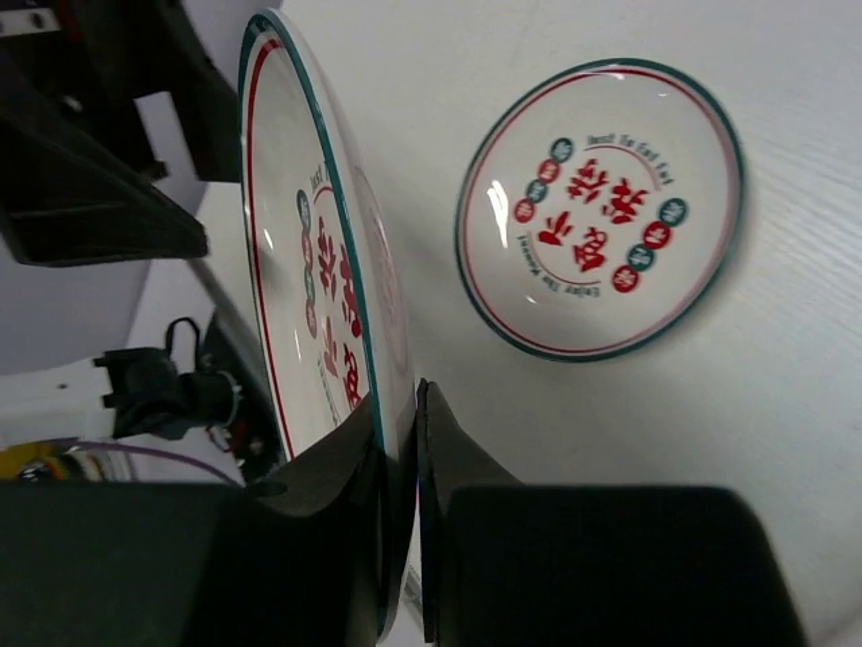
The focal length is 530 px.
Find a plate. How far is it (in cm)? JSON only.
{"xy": [600, 202], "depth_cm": 33.8}
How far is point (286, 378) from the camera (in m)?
0.256
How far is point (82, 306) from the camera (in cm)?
76.9
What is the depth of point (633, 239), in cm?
32.3
